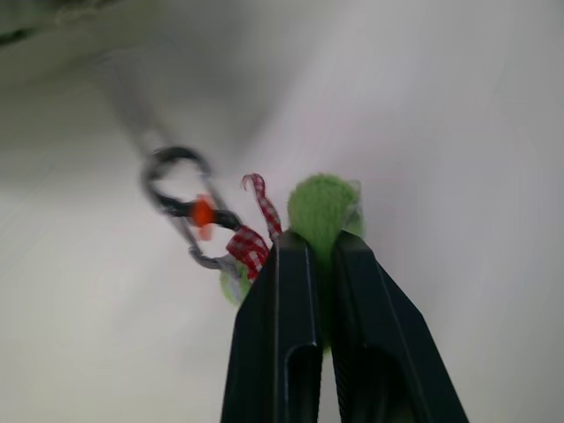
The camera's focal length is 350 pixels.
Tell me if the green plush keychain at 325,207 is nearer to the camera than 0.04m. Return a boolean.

false

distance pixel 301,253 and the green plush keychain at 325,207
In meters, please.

0.015m

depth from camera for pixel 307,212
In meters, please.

0.086m

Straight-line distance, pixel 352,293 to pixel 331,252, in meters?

0.014m

